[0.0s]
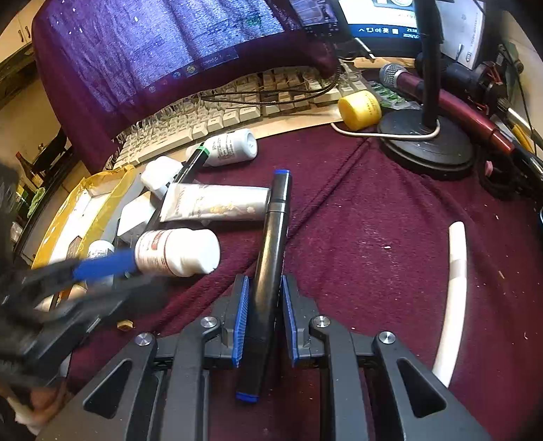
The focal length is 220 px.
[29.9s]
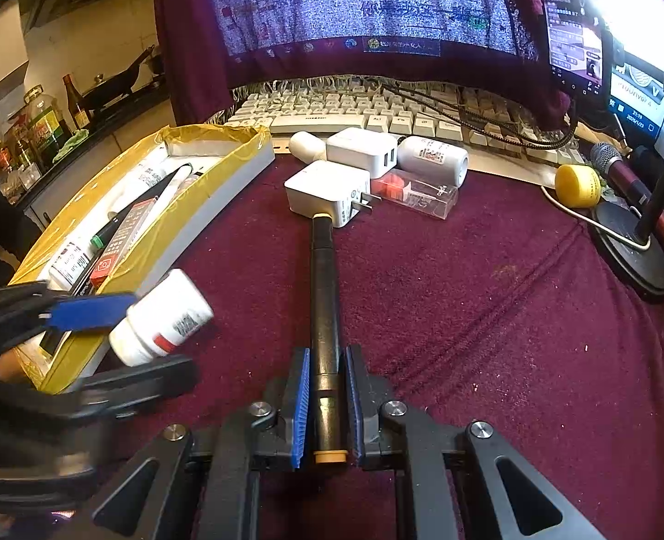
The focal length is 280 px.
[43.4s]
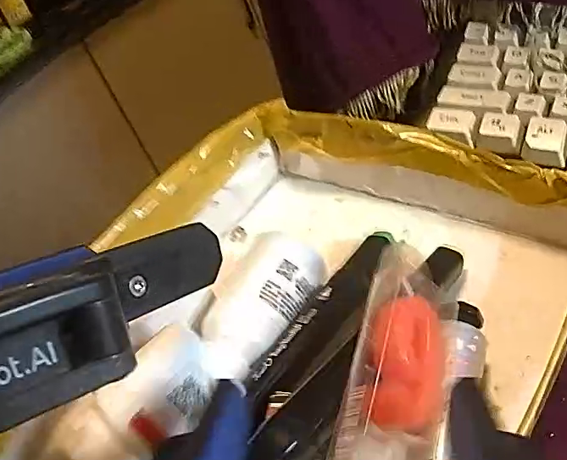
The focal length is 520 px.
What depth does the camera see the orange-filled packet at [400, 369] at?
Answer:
About 0.145 meters.
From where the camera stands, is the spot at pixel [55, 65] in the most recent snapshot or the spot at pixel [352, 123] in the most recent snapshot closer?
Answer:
The spot at pixel [352, 123] in the most recent snapshot.
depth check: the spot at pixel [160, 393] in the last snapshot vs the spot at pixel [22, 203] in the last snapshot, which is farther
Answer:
The spot at pixel [22, 203] in the last snapshot.
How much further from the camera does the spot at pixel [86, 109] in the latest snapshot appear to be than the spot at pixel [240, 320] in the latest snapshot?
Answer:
About 0.661 meters.
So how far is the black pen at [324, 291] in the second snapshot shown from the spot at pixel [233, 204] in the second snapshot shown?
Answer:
About 0.135 meters.
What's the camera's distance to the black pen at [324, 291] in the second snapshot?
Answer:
About 0.138 meters.
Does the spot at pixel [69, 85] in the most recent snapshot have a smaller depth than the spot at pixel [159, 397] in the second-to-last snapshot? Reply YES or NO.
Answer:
NO.
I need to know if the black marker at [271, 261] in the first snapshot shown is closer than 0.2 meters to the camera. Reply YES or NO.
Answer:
YES.
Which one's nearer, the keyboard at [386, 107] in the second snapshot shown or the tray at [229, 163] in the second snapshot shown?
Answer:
The tray.
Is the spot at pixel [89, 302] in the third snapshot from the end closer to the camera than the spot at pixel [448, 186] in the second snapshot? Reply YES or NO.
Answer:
YES.
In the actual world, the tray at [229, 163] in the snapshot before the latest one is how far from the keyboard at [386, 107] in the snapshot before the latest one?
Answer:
About 0.180 meters.
